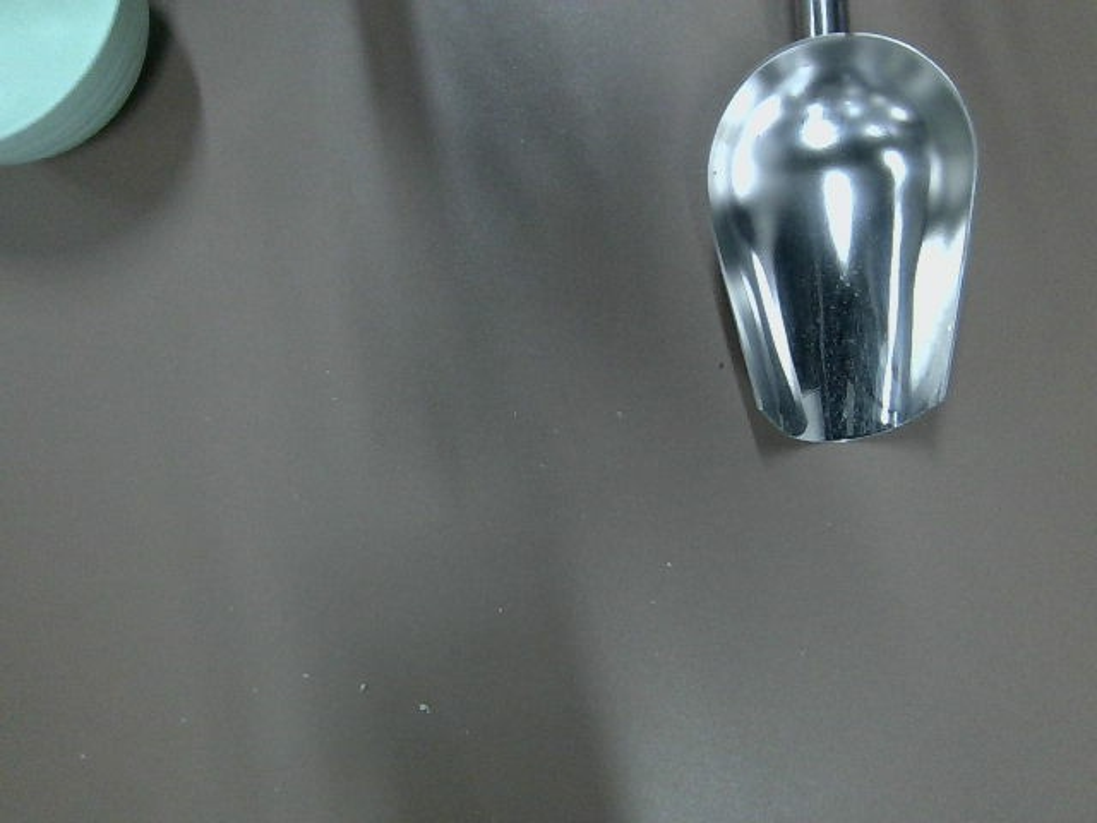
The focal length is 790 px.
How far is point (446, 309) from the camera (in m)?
0.334
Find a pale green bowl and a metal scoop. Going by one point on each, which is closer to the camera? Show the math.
Pale green bowl: at (71, 52), depth ≈ 35.7 cm
Metal scoop: at (844, 158), depth ≈ 29.0 cm
Comparison: 29.0 < 35.7
Answer: metal scoop
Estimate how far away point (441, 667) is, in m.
0.320
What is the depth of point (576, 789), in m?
0.310
